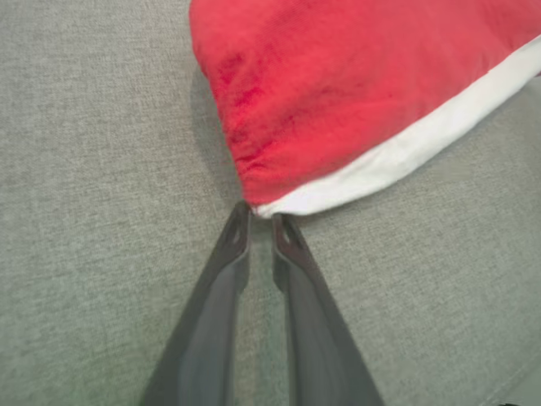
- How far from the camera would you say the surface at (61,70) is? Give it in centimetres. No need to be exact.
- 11 centimetres
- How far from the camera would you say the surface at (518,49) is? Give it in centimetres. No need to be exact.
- 18 centimetres
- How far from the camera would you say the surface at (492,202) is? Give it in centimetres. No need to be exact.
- 16 centimetres
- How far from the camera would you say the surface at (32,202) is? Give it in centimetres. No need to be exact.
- 9 centimetres
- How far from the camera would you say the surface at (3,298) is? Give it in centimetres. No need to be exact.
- 8 centimetres
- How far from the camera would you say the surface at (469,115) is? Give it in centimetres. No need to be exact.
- 15 centimetres
